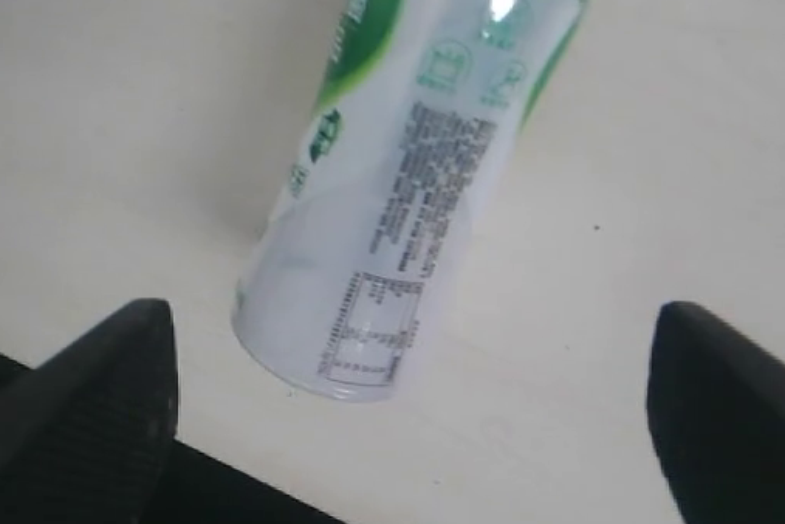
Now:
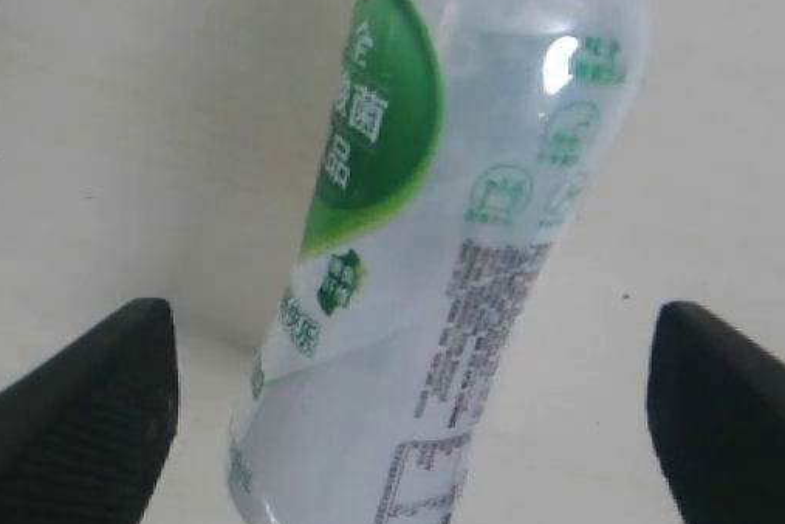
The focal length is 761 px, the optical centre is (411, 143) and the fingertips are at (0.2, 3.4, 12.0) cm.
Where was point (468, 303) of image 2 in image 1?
[418, 157]
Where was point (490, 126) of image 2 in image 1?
[438, 7]
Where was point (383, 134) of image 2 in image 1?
[365, 16]
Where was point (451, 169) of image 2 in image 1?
[407, 41]
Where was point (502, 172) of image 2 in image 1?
[447, 46]
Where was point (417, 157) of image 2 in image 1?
[383, 31]
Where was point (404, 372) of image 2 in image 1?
[362, 209]
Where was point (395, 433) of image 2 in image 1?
[351, 262]
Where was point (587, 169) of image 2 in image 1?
[525, 60]
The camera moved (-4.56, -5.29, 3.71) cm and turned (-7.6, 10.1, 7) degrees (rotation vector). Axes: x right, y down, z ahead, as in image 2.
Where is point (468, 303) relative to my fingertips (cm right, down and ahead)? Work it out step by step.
Match in image 1: (418, 157)
Lens distortion: small
With the camera's turn undone = (418, 157) rotated by (7.6, -10.1, -7) degrees = (278, 63)
Parallax in y = 63 - 303 = -240 px
Pixels from centre = 63 - 143 = -80 px
Depth = (focal length * move down - pixels from centre * move ahead) / parallax = (761 * (-5.29) - (-80) * 3.71) / (-240) = (-4025.69 - (-296.8)) / (-240) = -3728.89 / (-240) = 15.5 cm
Right of the camera = (x - centre x) * depth / focal length = (468 - 411) * 15.5 / 761 = 1.2 cm
Down from the camera = (y - centre y) * depth / focal length = (303 - 143) * 15.5 / 761 = 3.3 cm
Offset = (right, down, depth) - fingertips = (1.2, 3.3, 15.5) - (0.2, 3.4, 12.0) = (1.0, -0.1, 3.5) cm
Would the fingertips close on that exact spot? no
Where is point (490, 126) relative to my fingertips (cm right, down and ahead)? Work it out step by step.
Match in image 1: (438, 7)
Lens distortion: small
With the camera's turn undone = (438, 7) rotated by (7.6, -10.1, -7) degrees = (278, -97)
Parallax in y = -97 - 126 = -223 px
Pixels from centre = -97 - 143 = -240 px
Depth = (focal length * move down - pixels from centre * move ahead) / parallax = (761 * (-5.29) - (-240) * 3.71) / (-223) = (-4025.69 - (-890.4)) / (-223) = -3135.29 / (-223) = 14.1 cm
Right of the camera = (x - centre x) * depth / focal length = (490 - 411) * 14.1 / 761 = 1.5 cm
Down from the camera = (y - centre y) * depth / focal length = (126 - 143) * 14.1 / 761 = -0.3 cm
Offset = (right, down, depth) - fingertips = (1.5, -0.3, 14.1) - (0.2, 3.4, 12.0) = (1.3, -3.7, 2.1) cm
Would the fingertips close on that exact spot? no
